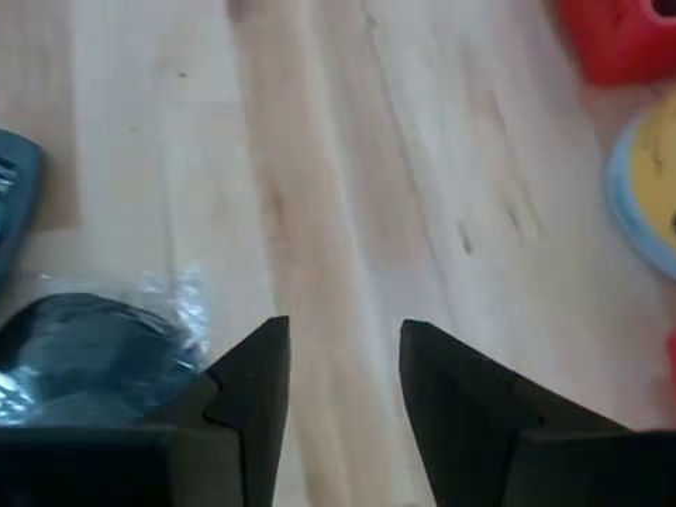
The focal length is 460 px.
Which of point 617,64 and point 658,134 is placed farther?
point 617,64

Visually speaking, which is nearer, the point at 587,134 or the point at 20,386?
the point at 20,386

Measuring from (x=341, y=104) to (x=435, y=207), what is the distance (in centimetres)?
7.3

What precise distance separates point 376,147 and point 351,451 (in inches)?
5.66

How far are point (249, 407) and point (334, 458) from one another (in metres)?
0.142

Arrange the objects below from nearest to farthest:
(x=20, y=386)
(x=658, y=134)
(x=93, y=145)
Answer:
(x=20, y=386)
(x=658, y=134)
(x=93, y=145)

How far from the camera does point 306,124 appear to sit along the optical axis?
235mm

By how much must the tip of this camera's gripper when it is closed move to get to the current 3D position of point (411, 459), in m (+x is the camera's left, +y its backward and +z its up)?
(-0.029, -0.082, -0.067)

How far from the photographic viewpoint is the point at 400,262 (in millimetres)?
217

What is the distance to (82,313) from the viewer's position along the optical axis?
0.632ft

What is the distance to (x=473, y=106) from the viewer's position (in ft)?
0.803

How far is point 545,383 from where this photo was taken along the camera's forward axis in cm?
20.5

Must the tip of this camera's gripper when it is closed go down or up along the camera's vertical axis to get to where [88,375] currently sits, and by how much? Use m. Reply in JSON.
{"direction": "down", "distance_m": 0.033}

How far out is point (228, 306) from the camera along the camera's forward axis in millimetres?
205

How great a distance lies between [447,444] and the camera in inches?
3.17

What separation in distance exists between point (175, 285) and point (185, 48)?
13.3 centimetres

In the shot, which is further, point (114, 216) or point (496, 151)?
point (496, 151)

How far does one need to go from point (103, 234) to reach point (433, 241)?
157 millimetres

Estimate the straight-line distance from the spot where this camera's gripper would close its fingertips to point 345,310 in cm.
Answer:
9.9

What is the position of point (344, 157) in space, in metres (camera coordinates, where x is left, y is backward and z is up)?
(-0.003, -0.231, 0.048)

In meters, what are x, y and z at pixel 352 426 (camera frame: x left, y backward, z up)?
(-0.006, -0.194, -0.073)

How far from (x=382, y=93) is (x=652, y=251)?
0.147 metres

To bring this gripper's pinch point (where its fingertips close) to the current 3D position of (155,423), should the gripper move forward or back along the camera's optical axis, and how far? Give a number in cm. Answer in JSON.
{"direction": "back", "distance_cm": 5.2}

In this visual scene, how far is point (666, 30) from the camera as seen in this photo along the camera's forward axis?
202 mm

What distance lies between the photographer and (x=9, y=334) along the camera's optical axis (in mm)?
187

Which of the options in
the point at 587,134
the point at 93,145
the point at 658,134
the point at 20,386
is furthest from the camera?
the point at 587,134

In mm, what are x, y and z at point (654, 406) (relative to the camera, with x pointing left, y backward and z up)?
(-135, -206, -66)
